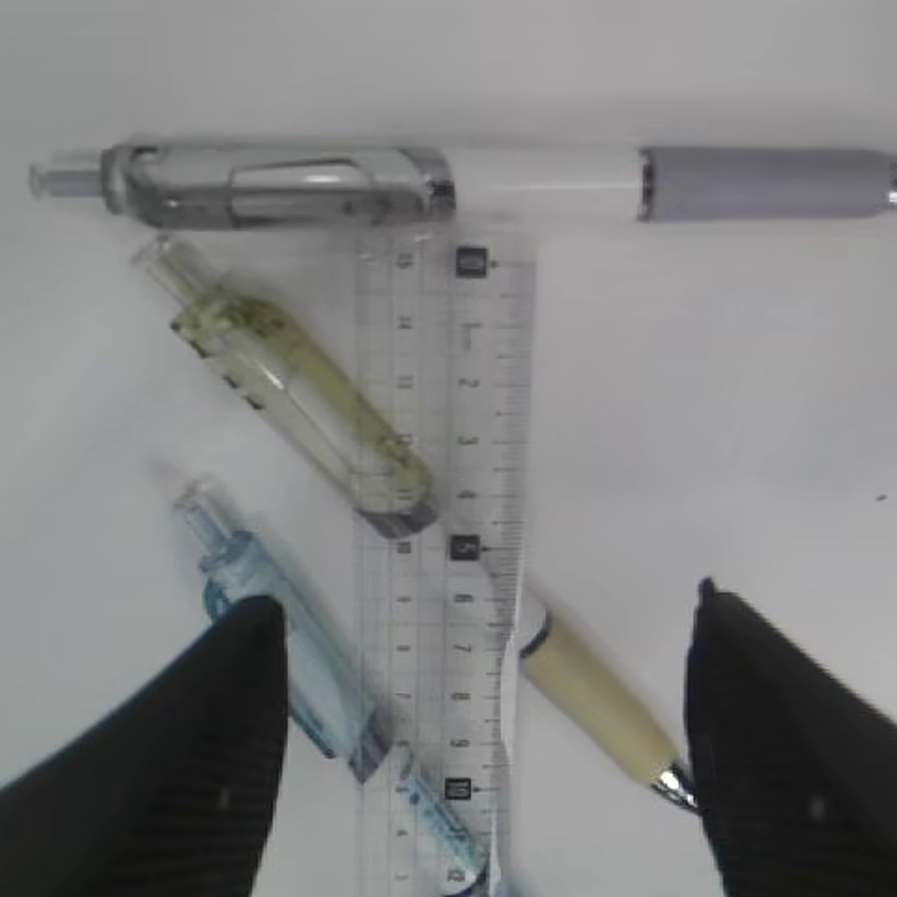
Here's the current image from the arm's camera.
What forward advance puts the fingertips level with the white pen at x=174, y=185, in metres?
0.042

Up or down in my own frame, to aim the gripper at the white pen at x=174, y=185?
up

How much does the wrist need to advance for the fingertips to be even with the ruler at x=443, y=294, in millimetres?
51

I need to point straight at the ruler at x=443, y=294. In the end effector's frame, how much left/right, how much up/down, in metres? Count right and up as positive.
-0.007, 0.037

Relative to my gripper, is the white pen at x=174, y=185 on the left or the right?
left

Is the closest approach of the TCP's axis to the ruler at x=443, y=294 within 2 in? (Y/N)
Y.

